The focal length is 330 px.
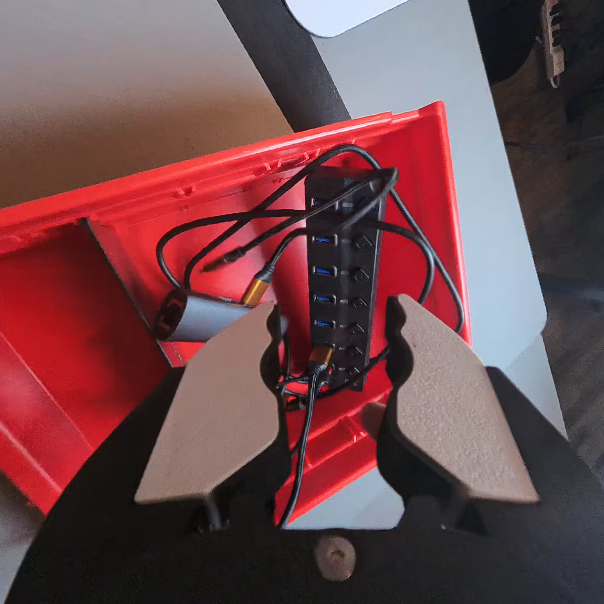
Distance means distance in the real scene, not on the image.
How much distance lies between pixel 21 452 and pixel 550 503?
251 mm

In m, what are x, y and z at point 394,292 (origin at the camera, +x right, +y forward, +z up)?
(0.083, 0.282, 0.007)

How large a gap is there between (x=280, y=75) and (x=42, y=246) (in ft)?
0.63

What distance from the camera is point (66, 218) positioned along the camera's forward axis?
0.16 meters

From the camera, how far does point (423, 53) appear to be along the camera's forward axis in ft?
0.92

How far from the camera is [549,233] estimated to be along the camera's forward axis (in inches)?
55.33

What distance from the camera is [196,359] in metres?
0.10

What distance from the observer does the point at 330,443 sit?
0.821 ft

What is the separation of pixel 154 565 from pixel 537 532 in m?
0.06

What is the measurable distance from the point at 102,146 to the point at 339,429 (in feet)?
0.83

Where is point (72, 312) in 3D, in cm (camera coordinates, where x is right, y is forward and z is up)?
(-14.7, 23.6, -0.9)

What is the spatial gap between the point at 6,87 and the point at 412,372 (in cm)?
26.0

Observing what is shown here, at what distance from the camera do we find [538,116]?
1.24 m

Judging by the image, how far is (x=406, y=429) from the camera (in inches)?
2.75

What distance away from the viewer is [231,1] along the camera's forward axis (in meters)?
0.23

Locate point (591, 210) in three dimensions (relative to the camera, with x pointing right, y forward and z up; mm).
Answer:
(1391, 1467, 430)

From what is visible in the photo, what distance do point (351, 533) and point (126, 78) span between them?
267mm

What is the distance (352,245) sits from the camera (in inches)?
8.12
